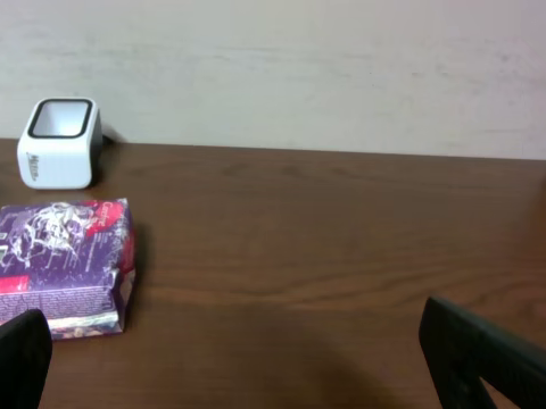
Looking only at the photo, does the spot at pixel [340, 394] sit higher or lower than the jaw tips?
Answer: Lower.
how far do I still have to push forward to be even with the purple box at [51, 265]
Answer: 15.3 centimeters.
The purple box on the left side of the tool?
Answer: Yep.
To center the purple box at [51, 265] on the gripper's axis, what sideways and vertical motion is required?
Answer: Left 12.9 centimeters and down 8.2 centimeters.
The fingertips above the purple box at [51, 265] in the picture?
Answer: Nope.
